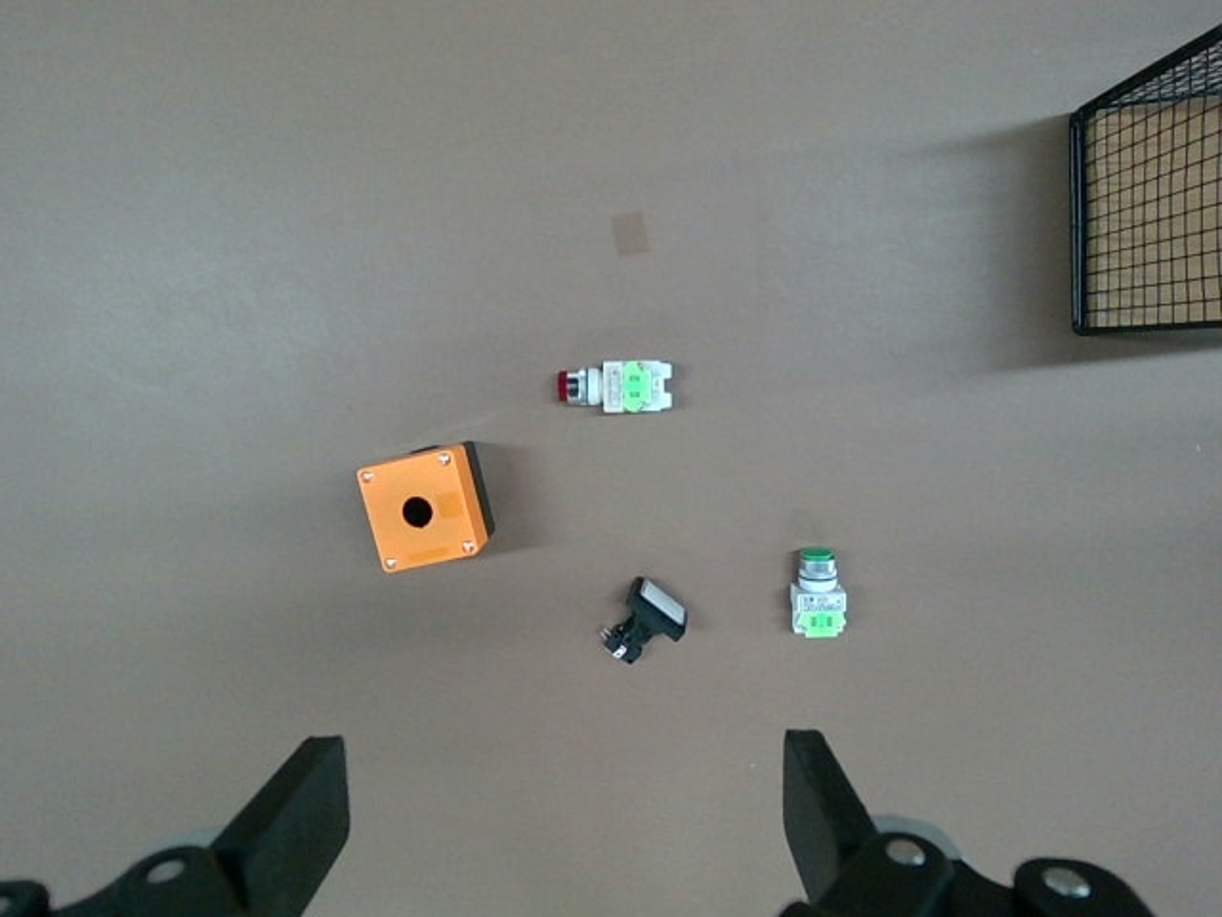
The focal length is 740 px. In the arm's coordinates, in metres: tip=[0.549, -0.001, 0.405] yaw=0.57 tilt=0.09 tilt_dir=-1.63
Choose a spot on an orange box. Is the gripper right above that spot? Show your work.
Orange box: pixel (426, 497)
Spot straight below the gripper: (633, 460)
Gap right in the image ≈ -0.141 m
Gap up in the image ≈ -0.014 m
Image right, in the arm's axes = (cos(yaw), sin(yaw)) = (cos(0.57), sin(0.57)) = (0.842, 0.540)
Image up, in the arm's axes = (-sin(yaw), cos(yaw)) = (-0.540, 0.842)
Move = gap right × image right + gap up × image up = -0.141 × (0.842, 0.540) + (-0.014) × (-0.540, 0.842) = (-0.111, -0.088) m
Goal = tip + move = (0.549, -0.001) + (-0.111, -0.088) = (0.438, -0.089) m
Length of the move = √((-0.111)² + (-0.088)²) = 0.142 m
Lined up (within 0.02 m)? 0.142 ≥ 0.02, so no
